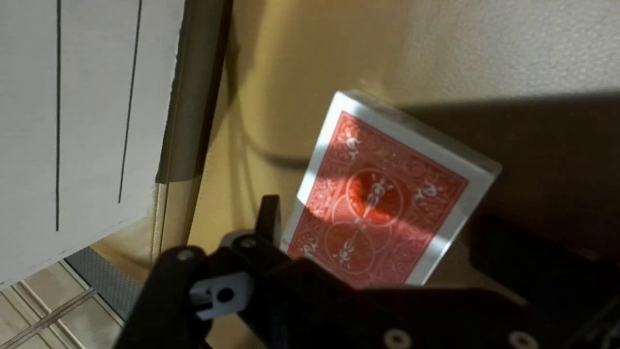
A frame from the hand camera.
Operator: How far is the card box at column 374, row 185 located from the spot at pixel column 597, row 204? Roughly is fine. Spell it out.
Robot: eight centimetres
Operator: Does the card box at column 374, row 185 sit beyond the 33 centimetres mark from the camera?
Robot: no
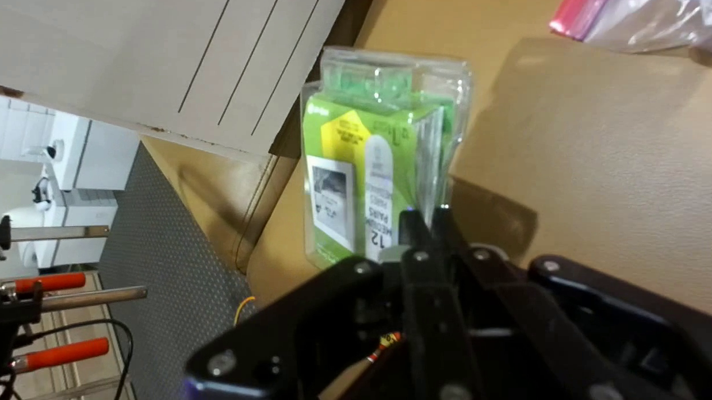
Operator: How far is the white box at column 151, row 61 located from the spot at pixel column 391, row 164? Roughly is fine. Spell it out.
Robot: twenty-six centimetres
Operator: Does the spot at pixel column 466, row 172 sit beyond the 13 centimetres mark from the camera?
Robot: yes
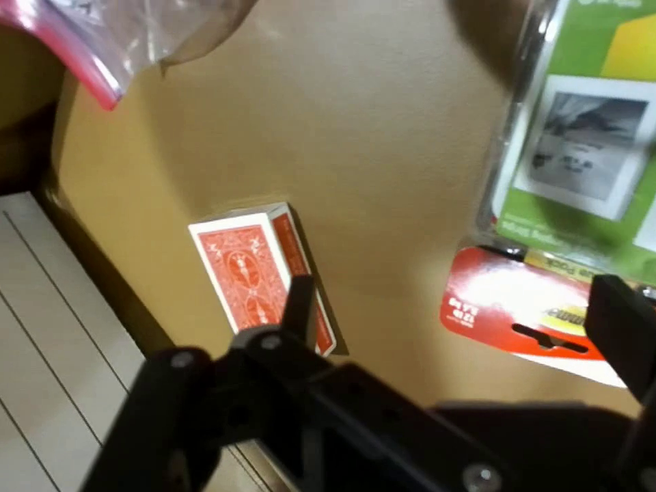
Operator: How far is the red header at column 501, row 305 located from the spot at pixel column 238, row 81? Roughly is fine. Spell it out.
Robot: seventeen centimetres
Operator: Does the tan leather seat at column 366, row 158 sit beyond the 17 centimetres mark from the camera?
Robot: yes
